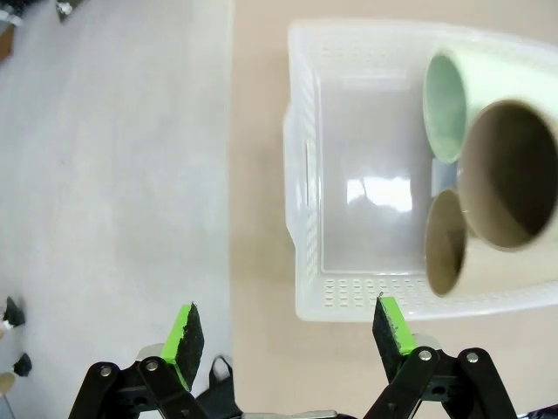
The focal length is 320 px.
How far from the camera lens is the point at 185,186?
1.238 metres

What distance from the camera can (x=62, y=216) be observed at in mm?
1399

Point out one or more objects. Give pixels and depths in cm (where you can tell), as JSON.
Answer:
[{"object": "mint-green cup", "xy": [449, 105], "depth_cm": 23.8}, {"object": "basket", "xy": [305, 175]}]

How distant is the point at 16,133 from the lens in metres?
1.425

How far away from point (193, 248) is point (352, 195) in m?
1.079

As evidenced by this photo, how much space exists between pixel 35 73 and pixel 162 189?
122.0cm

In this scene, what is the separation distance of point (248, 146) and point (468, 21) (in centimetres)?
25.7

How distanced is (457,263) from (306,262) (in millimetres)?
144

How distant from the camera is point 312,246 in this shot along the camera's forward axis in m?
0.280

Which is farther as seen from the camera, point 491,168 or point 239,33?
point 239,33

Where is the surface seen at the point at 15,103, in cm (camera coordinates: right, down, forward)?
(-167.3, -70.0, 140.8)

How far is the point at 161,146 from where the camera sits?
1237mm

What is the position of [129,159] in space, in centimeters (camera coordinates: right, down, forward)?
(-65.7, -24.0, 127.3)

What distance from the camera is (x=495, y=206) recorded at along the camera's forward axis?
18.7 centimetres

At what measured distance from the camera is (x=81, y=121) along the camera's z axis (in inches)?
51.40

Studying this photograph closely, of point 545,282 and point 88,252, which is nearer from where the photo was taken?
point 545,282

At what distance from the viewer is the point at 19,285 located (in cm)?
156.1
